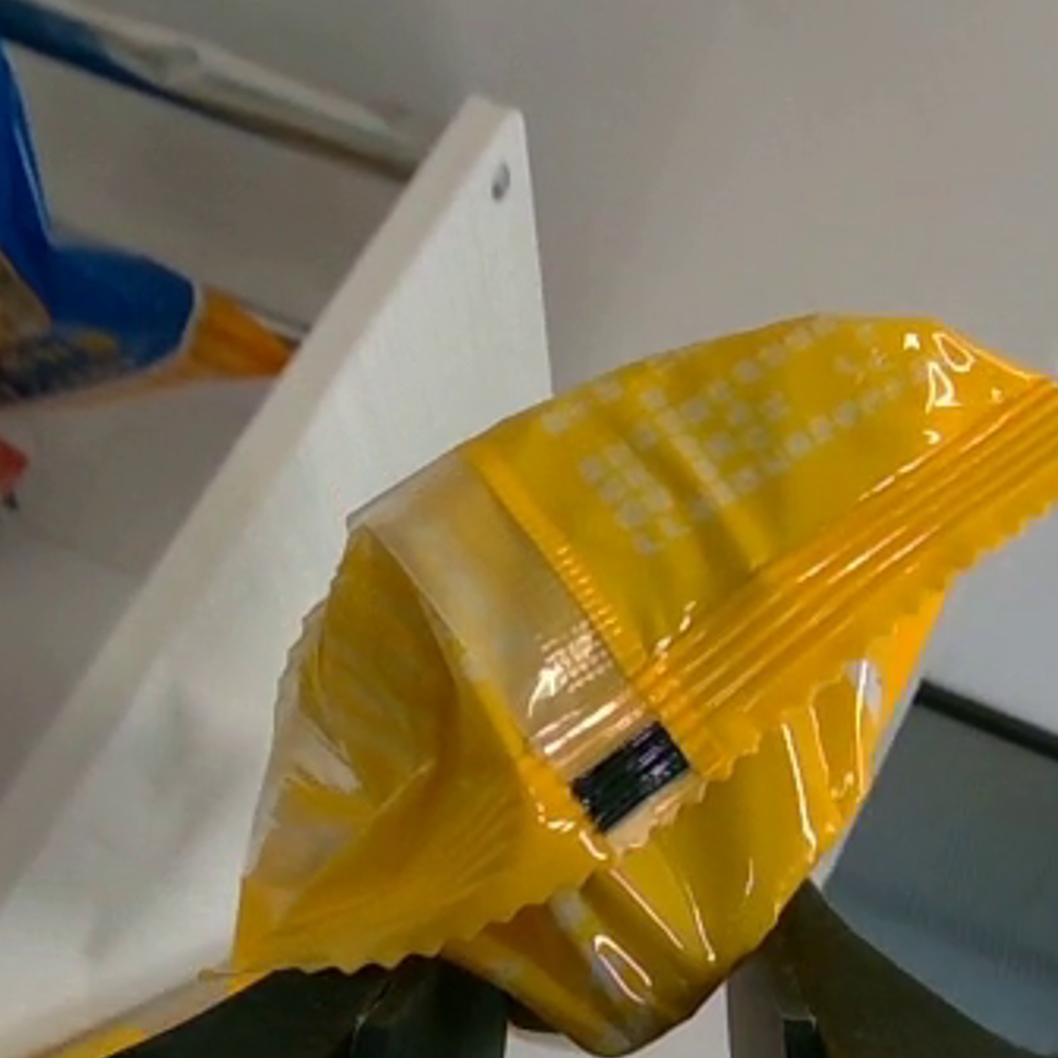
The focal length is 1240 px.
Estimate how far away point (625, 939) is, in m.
0.106
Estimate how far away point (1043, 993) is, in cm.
285.5
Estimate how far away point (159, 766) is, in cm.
35.0
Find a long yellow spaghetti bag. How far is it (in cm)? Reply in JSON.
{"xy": [602, 659], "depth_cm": 10.1}
